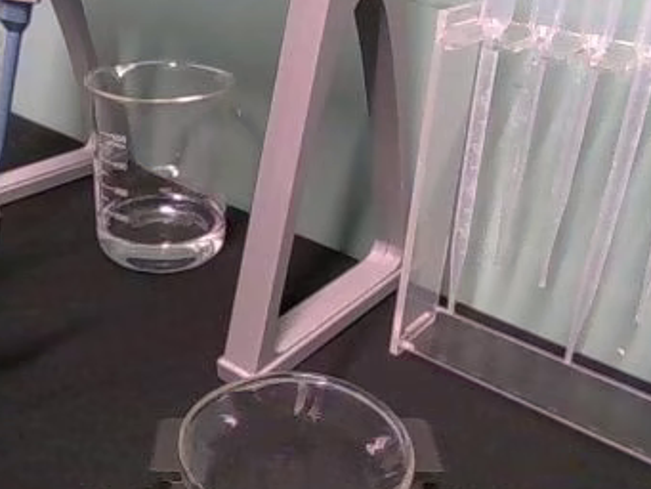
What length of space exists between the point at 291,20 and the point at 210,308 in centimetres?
18.3

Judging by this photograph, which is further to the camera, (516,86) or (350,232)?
(350,232)

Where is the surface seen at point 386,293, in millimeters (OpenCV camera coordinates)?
(36, 29, 463)

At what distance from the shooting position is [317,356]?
411 millimetres

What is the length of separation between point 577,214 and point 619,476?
0.133 m

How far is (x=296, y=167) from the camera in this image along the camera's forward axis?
34.4cm

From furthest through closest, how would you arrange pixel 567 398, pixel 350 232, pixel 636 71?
pixel 350 232 > pixel 567 398 > pixel 636 71

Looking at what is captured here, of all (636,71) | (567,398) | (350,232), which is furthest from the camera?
(350,232)

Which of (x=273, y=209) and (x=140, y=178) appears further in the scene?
(x=140, y=178)

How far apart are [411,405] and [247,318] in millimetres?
92

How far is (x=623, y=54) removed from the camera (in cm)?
31.6

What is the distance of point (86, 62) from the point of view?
55.9 cm

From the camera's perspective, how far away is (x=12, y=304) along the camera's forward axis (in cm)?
42.5

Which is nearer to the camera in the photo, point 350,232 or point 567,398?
point 567,398

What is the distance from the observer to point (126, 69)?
0.485 metres

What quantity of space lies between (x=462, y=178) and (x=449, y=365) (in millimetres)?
101

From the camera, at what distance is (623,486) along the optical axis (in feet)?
1.141

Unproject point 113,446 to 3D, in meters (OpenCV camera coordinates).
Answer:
(-0.096, 0.091, 0.337)

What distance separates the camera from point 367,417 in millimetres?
161

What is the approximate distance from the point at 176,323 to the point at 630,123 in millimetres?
260

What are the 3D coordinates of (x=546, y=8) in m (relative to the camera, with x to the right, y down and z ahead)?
(0.095, -0.102, 0.329)

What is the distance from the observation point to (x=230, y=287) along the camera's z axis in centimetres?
46.5

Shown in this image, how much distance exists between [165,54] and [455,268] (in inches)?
11.61
